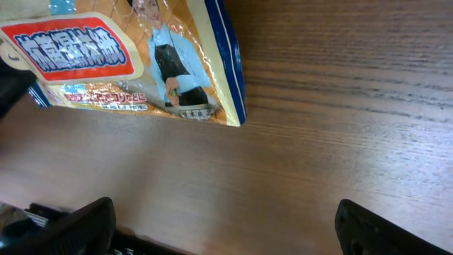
Q1. The packet seen at (129, 57) — how far ahead of the fingertips along the approach axis? Tell me briefly.
A1. Close to 3.1 inches.

Q2. how much do we shift the wrist sideways to center the fingers on the packet seen at (129, 57)
Tell me briefly.
A2. Around 2.4 inches to the left.

